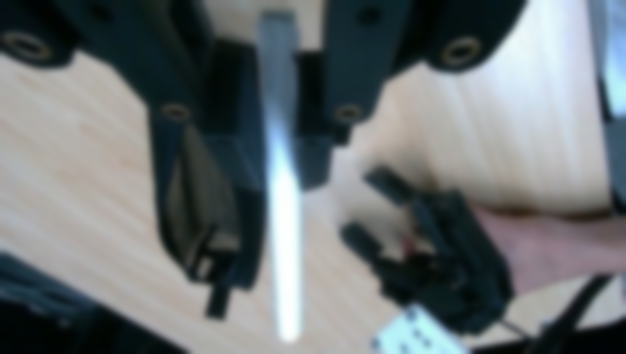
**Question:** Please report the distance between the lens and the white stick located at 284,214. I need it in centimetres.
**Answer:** approximately 12.9 cm

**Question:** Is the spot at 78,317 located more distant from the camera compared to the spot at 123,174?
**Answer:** yep

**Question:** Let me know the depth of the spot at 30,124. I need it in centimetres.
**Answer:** approximately 26.8 cm

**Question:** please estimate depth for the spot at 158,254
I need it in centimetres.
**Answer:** approximately 37.2 cm

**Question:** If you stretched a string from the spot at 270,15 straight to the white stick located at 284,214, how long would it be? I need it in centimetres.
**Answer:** approximately 7.2 cm

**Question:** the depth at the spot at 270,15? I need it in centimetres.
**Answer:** approximately 9.3 cm

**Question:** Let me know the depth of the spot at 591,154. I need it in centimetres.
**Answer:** approximately 24.9 cm

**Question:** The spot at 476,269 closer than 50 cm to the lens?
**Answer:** yep

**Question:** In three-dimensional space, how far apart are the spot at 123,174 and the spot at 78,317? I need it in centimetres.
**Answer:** approximately 209.7 cm

